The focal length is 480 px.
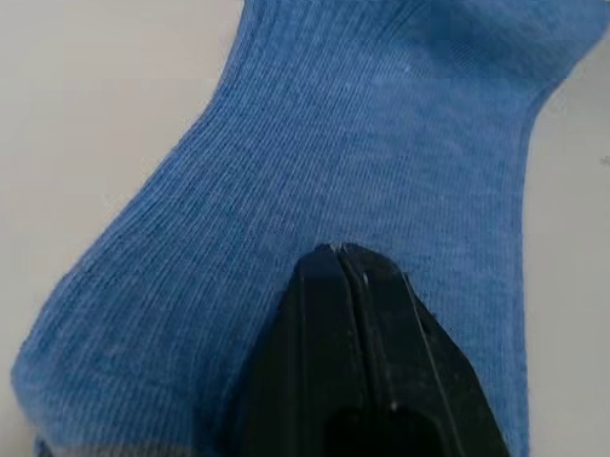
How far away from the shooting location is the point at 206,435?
0.07m

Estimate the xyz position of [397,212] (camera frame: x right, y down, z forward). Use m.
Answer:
(0.021, -0.004, 0.108)

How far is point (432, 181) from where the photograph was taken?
4.43 inches

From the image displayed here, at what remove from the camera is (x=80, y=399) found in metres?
0.07

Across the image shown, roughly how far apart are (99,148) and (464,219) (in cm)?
9.0

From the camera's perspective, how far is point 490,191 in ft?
0.38

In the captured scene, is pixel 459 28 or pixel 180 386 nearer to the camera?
pixel 180 386

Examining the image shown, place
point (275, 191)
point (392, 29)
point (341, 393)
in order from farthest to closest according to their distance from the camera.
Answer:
point (392, 29) > point (275, 191) > point (341, 393)

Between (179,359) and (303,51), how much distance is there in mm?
83

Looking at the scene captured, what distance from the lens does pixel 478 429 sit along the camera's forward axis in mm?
58

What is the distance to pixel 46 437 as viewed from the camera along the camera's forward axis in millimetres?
67

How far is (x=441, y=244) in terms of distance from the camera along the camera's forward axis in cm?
10.5

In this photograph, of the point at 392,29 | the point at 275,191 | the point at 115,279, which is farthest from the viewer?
the point at 392,29

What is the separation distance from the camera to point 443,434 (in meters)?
0.06

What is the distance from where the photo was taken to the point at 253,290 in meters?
0.09

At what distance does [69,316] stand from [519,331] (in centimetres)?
8.6

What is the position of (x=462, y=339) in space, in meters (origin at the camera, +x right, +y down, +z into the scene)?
(0.031, 0.022, 0.095)

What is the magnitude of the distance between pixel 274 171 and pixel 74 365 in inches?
2.17

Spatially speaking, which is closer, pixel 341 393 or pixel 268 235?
pixel 341 393

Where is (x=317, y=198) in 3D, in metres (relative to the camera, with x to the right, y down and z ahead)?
(0.003, -0.007, 0.105)

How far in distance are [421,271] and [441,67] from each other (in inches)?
2.33
